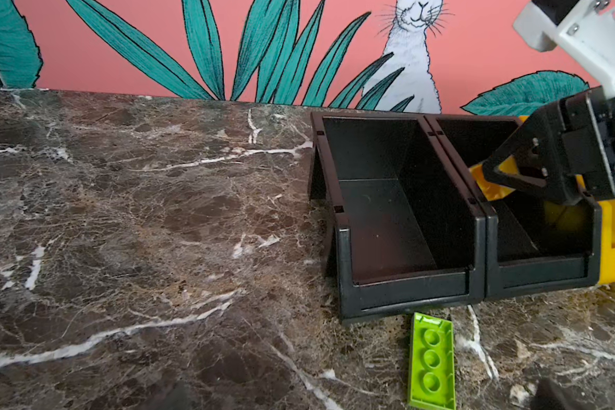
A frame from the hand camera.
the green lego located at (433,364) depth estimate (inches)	10
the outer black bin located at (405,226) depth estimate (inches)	14
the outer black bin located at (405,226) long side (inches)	7
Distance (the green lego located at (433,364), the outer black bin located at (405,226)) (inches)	5
